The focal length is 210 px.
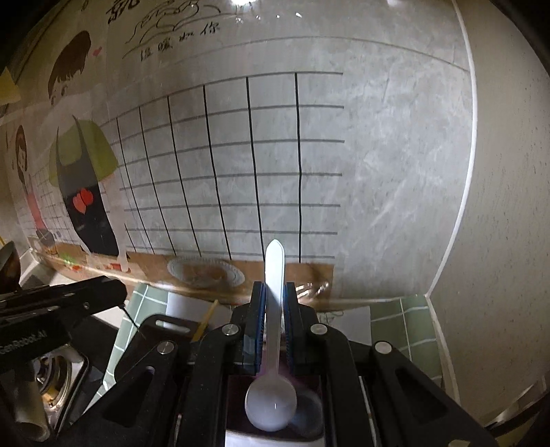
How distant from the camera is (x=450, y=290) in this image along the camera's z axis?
0.18 metres

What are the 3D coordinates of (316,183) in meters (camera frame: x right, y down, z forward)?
(0.037, -0.045, 0.184)

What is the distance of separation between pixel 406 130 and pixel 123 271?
0.45 m

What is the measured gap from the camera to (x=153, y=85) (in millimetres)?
148

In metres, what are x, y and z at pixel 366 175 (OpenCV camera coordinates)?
(0.083, -0.052, 0.172)

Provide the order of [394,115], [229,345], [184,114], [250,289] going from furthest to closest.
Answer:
[250,289], [184,114], [394,115], [229,345]

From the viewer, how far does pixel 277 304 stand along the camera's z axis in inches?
4.54

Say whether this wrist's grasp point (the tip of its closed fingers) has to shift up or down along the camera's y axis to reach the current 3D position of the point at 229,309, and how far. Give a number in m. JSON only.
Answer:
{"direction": "down", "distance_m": 0.061}

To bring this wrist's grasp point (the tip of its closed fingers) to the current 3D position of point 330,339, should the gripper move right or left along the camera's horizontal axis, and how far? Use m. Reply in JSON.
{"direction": "right", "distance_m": 0.021}

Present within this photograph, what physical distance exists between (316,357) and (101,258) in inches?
16.34

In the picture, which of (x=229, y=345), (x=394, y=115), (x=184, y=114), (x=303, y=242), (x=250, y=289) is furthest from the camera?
(x=250, y=289)

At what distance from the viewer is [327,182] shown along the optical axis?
7.15 inches

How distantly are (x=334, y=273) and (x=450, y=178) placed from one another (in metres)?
0.17

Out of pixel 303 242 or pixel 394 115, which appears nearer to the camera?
pixel 394 115

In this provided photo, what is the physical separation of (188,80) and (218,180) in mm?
106

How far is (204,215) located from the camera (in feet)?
0.72

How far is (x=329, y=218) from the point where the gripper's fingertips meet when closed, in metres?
0.10

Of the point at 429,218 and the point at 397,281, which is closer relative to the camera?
the point at 429,218

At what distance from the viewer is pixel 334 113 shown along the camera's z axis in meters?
0.15

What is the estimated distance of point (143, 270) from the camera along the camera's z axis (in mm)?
287

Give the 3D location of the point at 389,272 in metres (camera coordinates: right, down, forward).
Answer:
(0.136, 0.046, 0.220)

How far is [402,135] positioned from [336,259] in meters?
0.14

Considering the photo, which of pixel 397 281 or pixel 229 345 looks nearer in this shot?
pixel 229 345

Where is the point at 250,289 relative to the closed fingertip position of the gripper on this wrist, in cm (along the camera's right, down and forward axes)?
(-3.2, 3.5, 13.4)

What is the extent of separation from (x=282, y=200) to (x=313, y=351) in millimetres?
147

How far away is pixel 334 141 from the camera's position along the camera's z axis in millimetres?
162

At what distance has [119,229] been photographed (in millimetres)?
253
